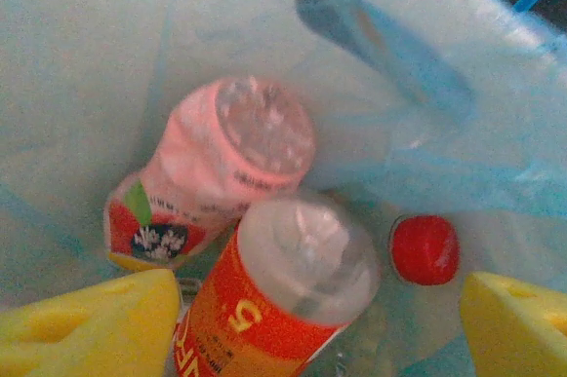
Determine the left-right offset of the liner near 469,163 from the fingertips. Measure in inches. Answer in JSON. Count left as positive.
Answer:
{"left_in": -2}
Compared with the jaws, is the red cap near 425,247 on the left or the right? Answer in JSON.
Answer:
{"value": "right"}
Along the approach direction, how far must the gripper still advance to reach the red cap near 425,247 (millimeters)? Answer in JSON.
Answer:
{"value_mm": 56}
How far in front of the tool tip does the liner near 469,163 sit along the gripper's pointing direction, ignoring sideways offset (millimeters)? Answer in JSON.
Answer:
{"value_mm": 49}
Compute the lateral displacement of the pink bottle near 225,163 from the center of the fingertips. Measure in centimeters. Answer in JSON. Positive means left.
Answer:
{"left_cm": 4}
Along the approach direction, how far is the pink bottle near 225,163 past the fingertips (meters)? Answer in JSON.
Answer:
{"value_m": 0.07}
